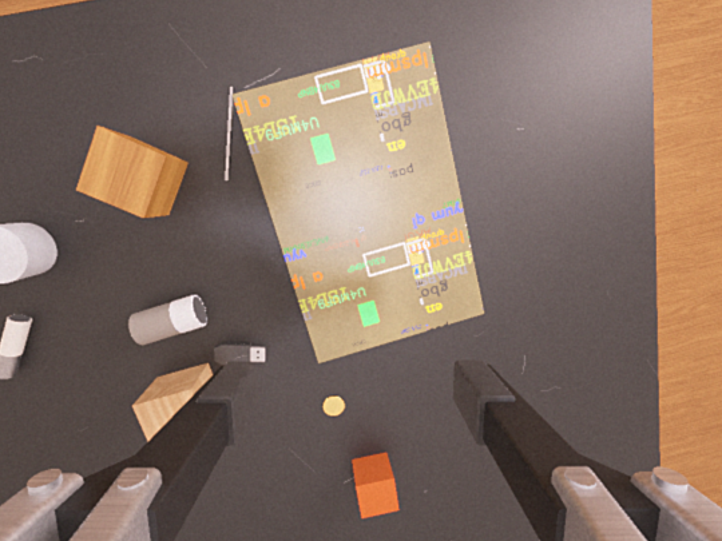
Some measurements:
(1) camera-to-block at pixel column 375, row 485 minus camera-to-battery at pixel column 167, row 319? (in cm)
Solution: The block at pixel column 375, row 485 is 4.2 centimeters farther back.
(2) Pick the nearer of the surface at column 706, row 124 and the surface at column 74, row 461.
Solution: It looks like the surface at column 74, row 461 is nearer.
(3) Give the depth of the plug at pixel column 238, row 351 relative to the camera. (in cm)
Solution: 30.6 centimeters.
(4) Which of these two is further from the camera: the cube at pixel column 131, row 174, the book at pixel column 364, row 199?
Solution: It's the book.
(5) Can you tell how far the coin at pixel column 333, row 405 is from the camera? (in cm)
Solution: 33.4 centimeters or so.
(6) What's the distance between the block at pixel column 375, row 485 and the plug at pixel column 238, row 351? (in cm)
Solution: It's about 16.6 centimeters.
